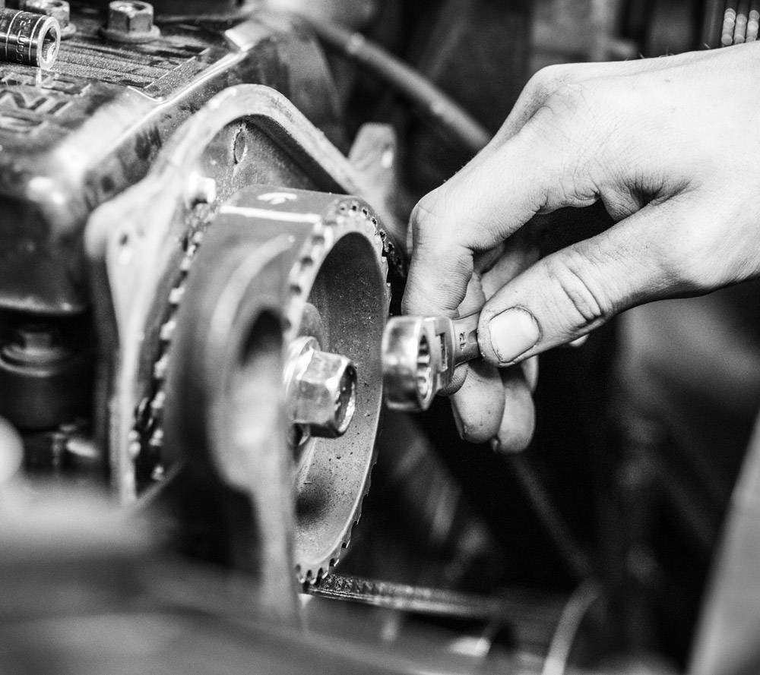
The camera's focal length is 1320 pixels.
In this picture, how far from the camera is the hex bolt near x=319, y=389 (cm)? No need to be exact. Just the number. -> 33
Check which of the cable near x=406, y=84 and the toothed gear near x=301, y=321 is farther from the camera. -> cable
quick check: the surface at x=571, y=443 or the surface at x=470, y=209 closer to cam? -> surface at x=470, y=209
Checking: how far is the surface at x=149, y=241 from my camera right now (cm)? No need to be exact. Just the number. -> 31
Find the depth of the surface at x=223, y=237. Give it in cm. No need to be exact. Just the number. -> 32
